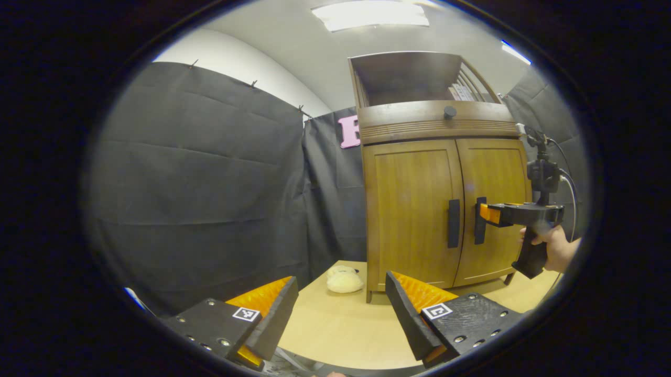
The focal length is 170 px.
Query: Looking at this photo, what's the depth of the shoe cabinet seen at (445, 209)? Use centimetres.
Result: About 44.4 centimetres
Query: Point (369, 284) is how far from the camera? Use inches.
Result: About 20.5 inches
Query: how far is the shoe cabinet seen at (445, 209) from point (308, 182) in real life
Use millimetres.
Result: About 1408 millimetres
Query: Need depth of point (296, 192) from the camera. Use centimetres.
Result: About 161.7 centimetres
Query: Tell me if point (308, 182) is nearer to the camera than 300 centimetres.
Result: Yes
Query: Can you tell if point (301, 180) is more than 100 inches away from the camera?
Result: No
